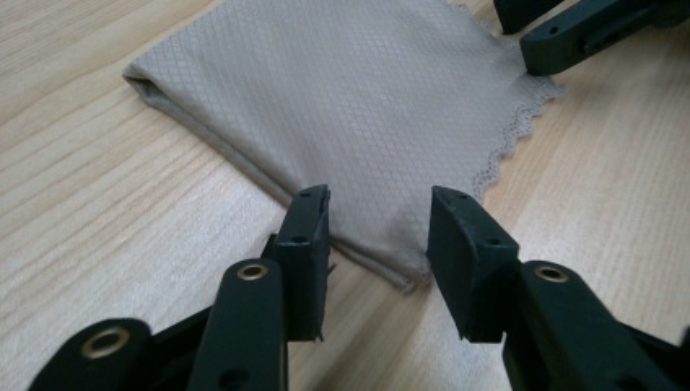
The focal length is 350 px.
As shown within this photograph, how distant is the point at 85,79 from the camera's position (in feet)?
0.44

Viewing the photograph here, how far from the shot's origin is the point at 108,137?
122 millimetres

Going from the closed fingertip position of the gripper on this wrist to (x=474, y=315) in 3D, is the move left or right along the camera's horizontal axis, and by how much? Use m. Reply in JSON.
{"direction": "right", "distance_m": 0.017}

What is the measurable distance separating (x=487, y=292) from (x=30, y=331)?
0.379 feet

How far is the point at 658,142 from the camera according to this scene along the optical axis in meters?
0.15

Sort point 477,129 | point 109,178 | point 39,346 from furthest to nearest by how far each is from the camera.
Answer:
point 477,129 → point 109,178 → point 39,346

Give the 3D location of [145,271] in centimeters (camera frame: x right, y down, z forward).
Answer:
(-5.8, 2.2, 10.3)

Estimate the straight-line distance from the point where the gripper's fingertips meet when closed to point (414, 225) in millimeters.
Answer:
14

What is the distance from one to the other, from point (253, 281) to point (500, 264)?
0.159 ft

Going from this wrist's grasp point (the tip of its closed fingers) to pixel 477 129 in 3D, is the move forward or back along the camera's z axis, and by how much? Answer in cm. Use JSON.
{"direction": "forward", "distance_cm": 2.6}

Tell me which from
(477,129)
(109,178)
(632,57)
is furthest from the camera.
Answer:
(632,57)

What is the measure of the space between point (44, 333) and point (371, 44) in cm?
15.2

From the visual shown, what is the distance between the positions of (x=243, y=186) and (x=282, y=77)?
51 millimetres

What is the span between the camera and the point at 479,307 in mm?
73

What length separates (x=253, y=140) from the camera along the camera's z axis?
0.416ft

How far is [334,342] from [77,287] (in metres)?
0.07

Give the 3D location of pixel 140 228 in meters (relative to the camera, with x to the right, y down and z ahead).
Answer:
(-0.063, 0.010, 0.108)

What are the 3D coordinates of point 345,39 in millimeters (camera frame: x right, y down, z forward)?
(0, -69, 156)

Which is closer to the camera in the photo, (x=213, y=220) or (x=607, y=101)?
(x=213, y=220)

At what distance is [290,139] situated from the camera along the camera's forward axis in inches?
5.08

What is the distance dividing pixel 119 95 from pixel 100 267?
6.6 cm

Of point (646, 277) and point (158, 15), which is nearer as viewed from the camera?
point (646, 277)

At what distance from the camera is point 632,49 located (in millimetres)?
174

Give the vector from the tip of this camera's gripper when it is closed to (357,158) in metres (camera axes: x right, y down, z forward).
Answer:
(-0.005, -0.021, 0.014)

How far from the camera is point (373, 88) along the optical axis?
0.14 m

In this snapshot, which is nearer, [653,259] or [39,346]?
[39,346]

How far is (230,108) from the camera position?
0.13 m
